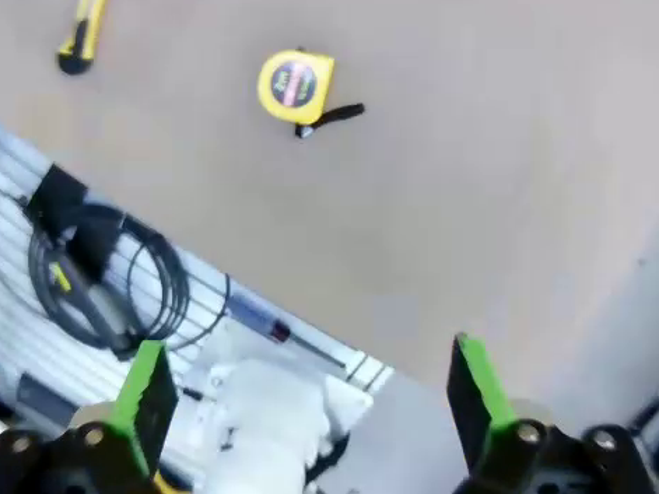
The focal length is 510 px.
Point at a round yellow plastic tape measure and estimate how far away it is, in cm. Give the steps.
Pixel: (295, 77)
Endpoints: (259, 76), (327, 93)
Apparent size = √((327 - 259)² + (93 - 76)²) = 70 px
Real size ≈ 5.9 cm
Depth = focal length · real size / apparent size = 510 · 5.9 / 70 = 43.0 cm
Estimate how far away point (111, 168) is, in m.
0.468
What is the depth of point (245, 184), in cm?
46.3
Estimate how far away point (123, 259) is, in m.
0.646
